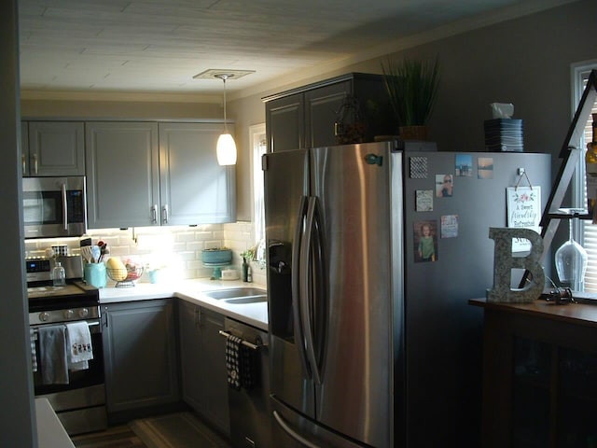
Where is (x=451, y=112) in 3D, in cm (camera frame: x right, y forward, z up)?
(78, 336, 57)

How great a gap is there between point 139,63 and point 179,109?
4.91ft

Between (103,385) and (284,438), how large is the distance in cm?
201

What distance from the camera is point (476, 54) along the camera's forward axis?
10.4 feet

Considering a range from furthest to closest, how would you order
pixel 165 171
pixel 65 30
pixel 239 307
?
1. pixel 165 171
2. pixel 239 307
3. pixel 65 30

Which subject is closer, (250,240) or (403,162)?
(403,162)

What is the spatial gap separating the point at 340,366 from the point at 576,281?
0.99 m

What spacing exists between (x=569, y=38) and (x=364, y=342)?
151 cm

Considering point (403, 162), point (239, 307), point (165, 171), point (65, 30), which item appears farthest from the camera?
point (165, 171)

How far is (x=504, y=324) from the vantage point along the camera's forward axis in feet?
8.03

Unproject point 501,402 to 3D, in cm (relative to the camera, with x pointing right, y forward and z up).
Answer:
(76, 248, -67)

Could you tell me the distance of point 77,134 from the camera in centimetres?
491

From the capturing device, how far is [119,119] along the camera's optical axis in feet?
16.4

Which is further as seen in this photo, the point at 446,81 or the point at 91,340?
the point at 91,340

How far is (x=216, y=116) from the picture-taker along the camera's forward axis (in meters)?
5.63

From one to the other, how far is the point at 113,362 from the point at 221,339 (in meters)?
0.99

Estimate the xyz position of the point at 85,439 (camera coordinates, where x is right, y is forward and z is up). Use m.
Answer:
(-1.47, 4.55, -1.48)

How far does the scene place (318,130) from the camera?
356cm

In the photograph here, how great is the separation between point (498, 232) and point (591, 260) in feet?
1.68

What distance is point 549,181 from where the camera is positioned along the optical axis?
2889 millimetres

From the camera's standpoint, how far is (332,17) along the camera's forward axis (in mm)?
3025

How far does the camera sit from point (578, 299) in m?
2.43

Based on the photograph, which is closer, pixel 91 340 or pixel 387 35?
pixel 387 35
